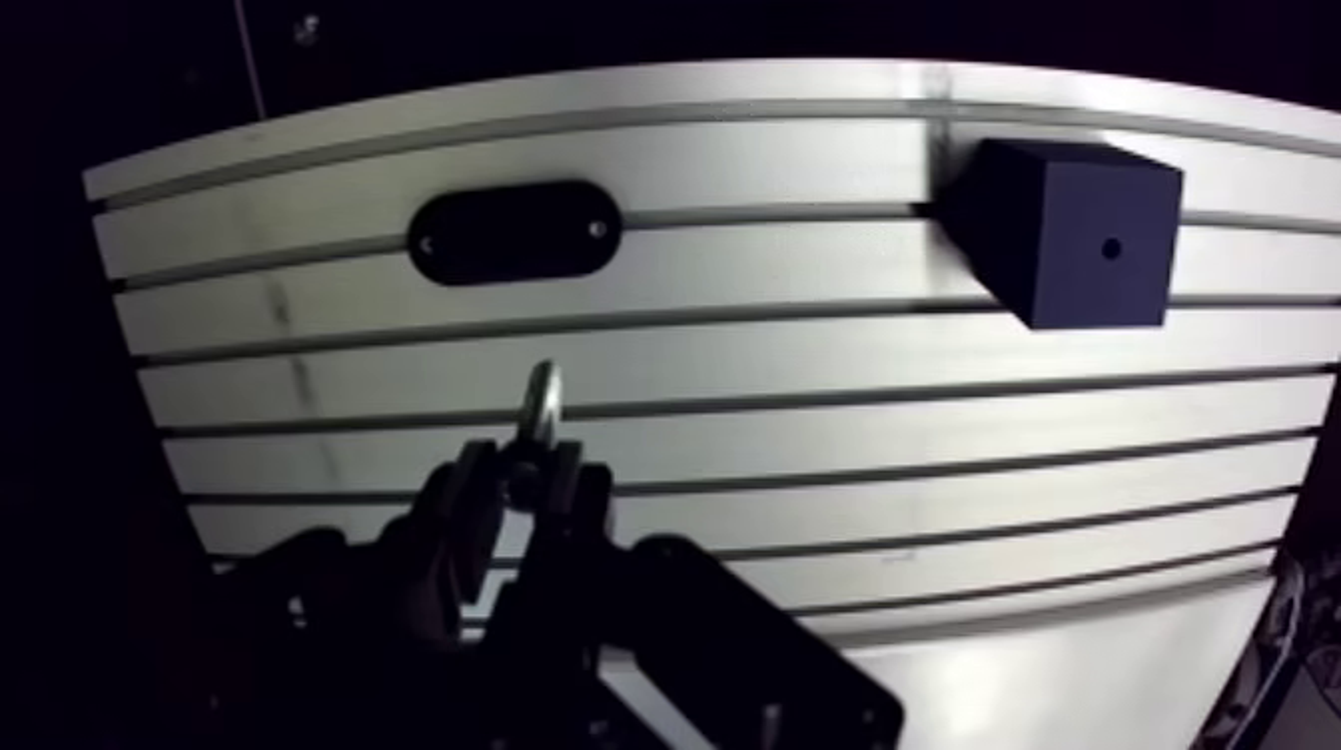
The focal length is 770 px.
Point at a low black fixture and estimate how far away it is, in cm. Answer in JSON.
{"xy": [519, 232], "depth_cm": 34.6}
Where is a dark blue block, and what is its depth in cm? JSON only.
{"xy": [1054, 210], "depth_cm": 27.8}
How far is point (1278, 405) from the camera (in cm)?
39.5
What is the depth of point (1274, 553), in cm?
45.3
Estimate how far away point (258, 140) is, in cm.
33.6
